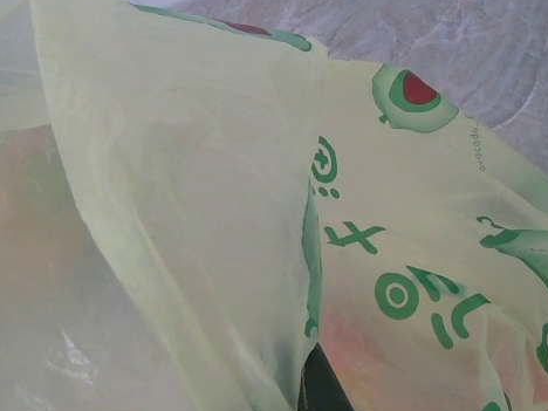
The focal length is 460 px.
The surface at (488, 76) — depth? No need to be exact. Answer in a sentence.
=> Measured from the camera, the surface at (488, 76) is 12 in away.
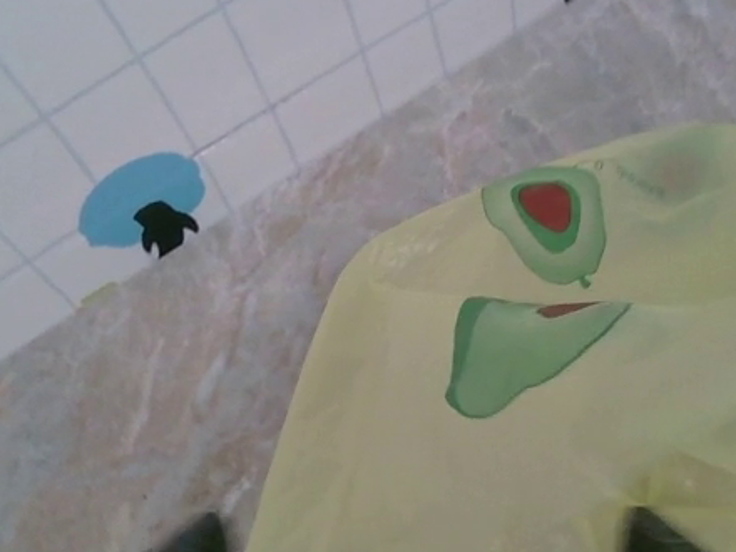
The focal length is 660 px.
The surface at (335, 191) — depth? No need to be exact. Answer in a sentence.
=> Measured from the camera, the surface at (335, 191) is 18 in away.
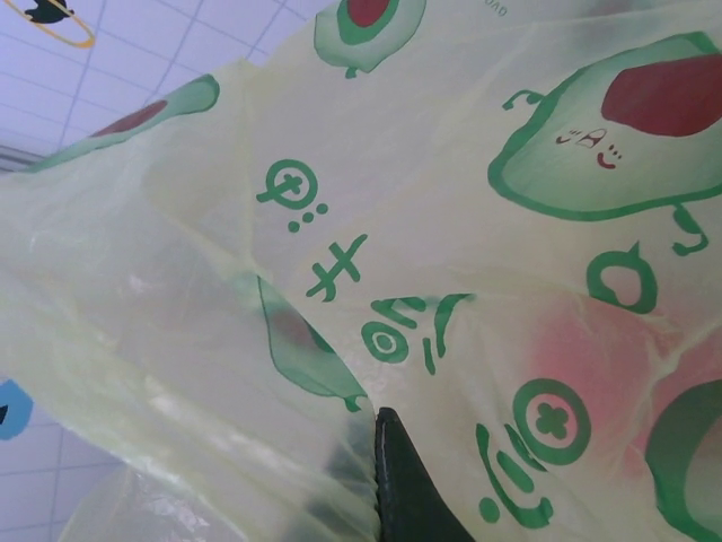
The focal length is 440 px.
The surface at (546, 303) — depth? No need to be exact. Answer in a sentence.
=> Measured from the camera, the surface at (546, 303) is 6 in away.
